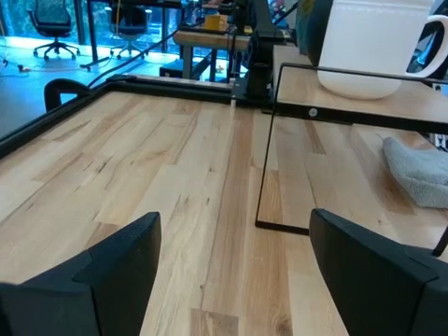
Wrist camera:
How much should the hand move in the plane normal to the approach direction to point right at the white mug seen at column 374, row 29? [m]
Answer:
0.145 m to the right, 0.084 m up
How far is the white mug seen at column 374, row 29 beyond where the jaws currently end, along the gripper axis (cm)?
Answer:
21.0 cm
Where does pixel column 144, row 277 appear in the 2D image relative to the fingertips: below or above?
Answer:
below
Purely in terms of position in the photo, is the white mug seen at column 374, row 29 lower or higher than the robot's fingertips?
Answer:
higher
